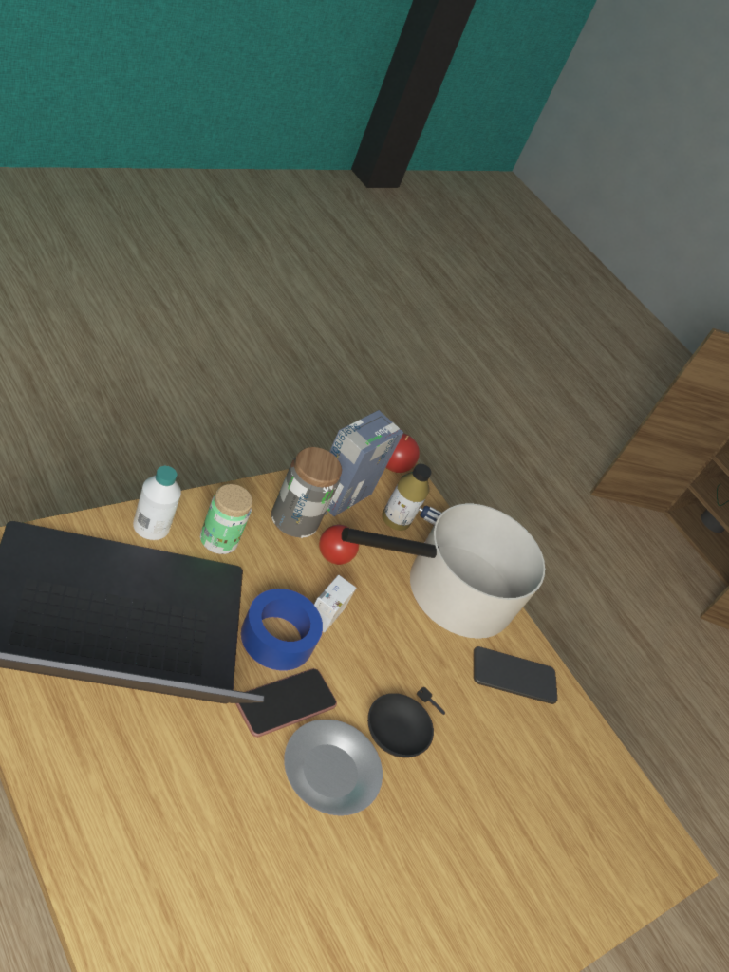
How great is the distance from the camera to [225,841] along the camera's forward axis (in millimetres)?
1233

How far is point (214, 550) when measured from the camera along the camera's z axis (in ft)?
5.021

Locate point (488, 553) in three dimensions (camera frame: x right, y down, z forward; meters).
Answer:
(0.221, 0.121, 1.724)

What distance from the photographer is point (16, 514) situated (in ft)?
7.916

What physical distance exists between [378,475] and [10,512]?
1151 mm

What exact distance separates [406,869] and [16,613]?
63.4 cm

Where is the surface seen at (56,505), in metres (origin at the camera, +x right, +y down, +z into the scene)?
(-0.788, 0.050, 2.472)

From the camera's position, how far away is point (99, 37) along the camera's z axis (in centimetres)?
320.3

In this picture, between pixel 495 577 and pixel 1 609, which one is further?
pixel 495 577

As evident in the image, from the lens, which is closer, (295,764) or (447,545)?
(295,764)

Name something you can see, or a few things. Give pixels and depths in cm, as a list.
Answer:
- laptop (119,614): 139.0 cm
- phone (288,702): 139.2 cm

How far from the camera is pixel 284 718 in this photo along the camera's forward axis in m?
1.373

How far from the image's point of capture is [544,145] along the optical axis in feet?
15.126

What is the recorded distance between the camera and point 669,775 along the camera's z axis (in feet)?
8.394

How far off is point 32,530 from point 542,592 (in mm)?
1769

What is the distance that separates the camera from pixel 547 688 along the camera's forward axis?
157.6 centimetres

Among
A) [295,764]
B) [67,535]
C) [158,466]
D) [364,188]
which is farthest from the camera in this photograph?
[364,188]

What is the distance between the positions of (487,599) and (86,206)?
2.484 metres
